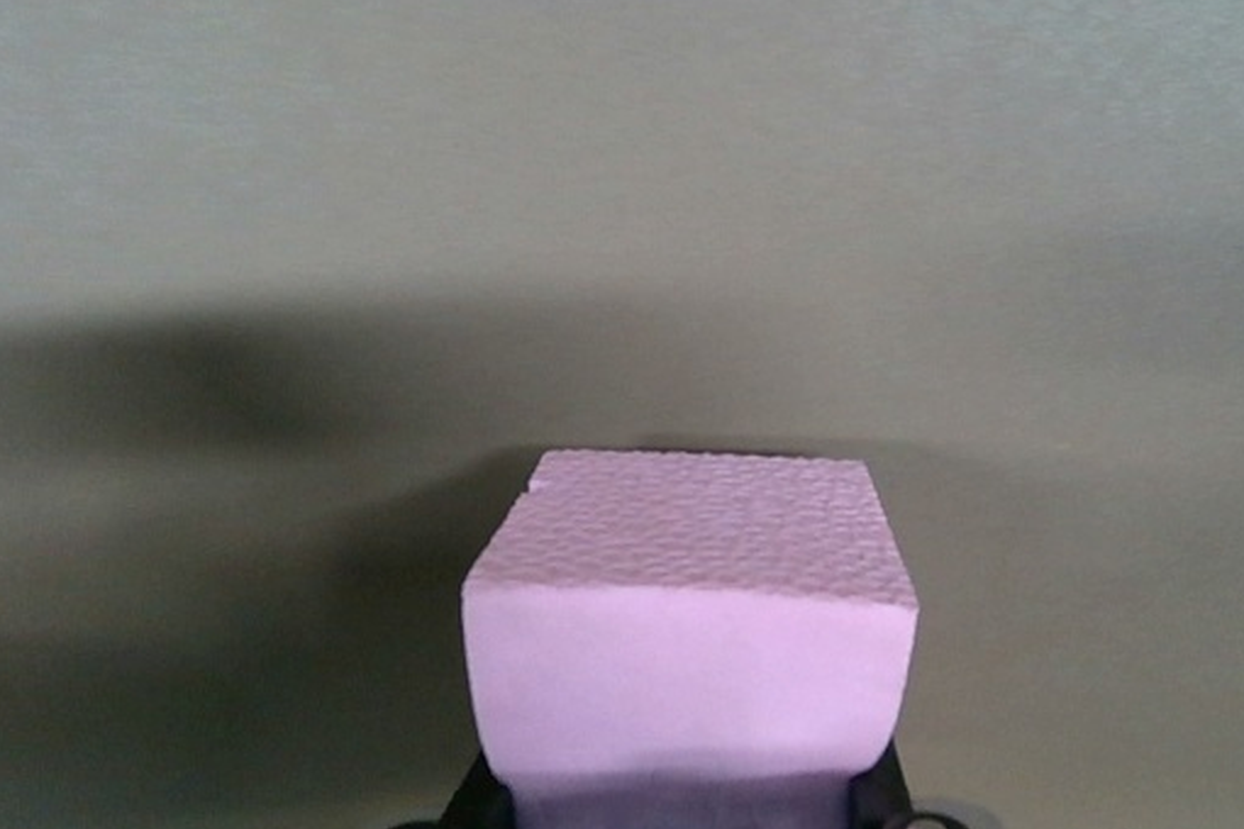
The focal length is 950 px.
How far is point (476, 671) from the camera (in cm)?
12.0
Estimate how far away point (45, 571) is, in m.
0.198
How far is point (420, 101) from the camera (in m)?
0.179
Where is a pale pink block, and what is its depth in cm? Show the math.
Pixel: (689, 620)
Opposite edges: (476, 712), (893, 722)
Size in the image = √((893 − 476)² + (722 − 712)²) = 417 px
True size ≈ 5.4 cm
Depth = focal length × true size / size in the image = 950 × 5.4 / 417 = 12.3 cm
